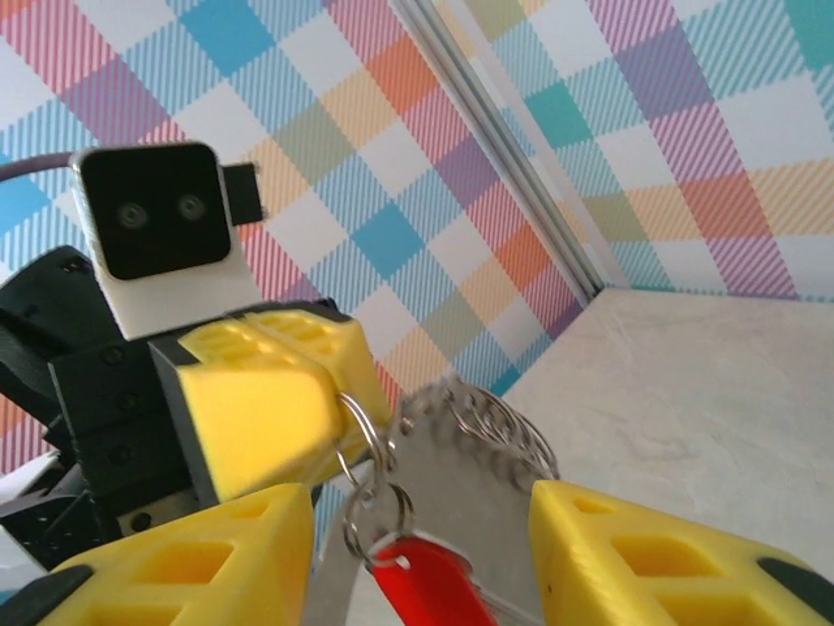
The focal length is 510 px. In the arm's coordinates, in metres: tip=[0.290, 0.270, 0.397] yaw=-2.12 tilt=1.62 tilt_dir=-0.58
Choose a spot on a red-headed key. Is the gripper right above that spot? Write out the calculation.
Red-headed key: at (407, 570)
Spot straight below the gripper: below the picture
Offset right in the picture ≈ -0.017 m
Offset up in the picture ≈ 0.008 m
Picture right, in the arm's axes = (cos(yaw), sin(yaw)) = (cos(-2.12), sin(-2.12)) = (-0.522, -0.853)
Picture up, in the arm's axes = (-sin(yaw), cos(yaw)) = (0.853, -0.522)
Move = offset right · picture right + offset up · picture up = -0.017 · (-0.522, -0.853) + 0.008 · (0.853, -0.522) = (0.016, 0.010) m
New position = tip + move = (0.290, 0.270) + (0.016, 0.010) = (0.306, 0.280) m
Length of the move = √(0.016² + 0.010²) = 0.019 m
Lined up (within 0.02 m)? 0.019 < 0.02, so yes
